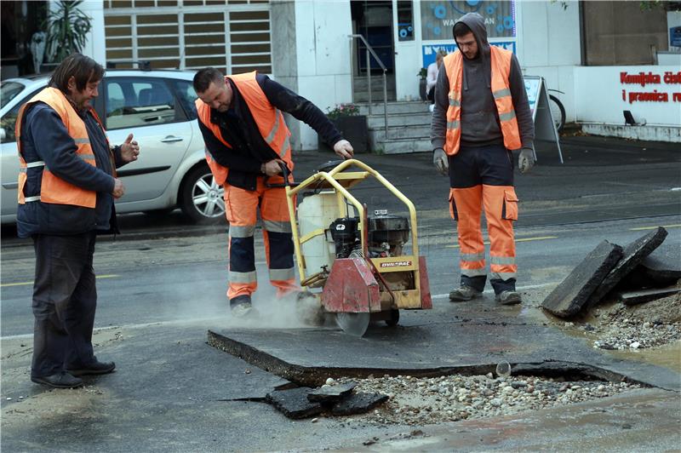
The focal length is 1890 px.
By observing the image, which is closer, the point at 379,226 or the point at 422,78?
the point at 379,226

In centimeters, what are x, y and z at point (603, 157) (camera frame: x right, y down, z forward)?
(457, -119, 3291)

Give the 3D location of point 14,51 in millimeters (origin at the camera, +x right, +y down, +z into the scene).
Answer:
(-5963, -3195, 34536)

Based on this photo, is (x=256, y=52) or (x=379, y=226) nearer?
(x=379, y=226)

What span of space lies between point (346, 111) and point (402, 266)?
24.2 metres

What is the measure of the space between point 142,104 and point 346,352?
39.4 ft

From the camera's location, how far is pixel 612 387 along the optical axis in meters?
9.99

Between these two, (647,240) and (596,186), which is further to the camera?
(596,186)

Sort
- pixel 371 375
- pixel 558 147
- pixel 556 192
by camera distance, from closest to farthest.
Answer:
pixel 371 375 → pixel 556 192 → pixel 558 147

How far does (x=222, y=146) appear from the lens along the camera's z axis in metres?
13.1

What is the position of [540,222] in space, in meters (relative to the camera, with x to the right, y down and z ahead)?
(2.28, -0.04, 21.64)

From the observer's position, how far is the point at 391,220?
39.0 ft

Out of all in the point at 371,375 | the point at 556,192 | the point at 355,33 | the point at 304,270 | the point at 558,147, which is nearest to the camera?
the point at 371,375

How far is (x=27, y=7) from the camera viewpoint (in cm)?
3432

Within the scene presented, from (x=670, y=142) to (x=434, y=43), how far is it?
5368 millimetres

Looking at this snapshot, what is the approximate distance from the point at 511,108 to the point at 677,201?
10585 millimetres

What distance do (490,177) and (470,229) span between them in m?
0.55

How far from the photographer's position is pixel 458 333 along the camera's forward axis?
12.0m

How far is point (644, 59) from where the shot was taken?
3899cm

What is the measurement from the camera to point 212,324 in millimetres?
13135

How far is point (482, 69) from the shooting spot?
44.6 feet

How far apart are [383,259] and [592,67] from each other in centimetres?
2870

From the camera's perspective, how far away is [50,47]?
109 feet
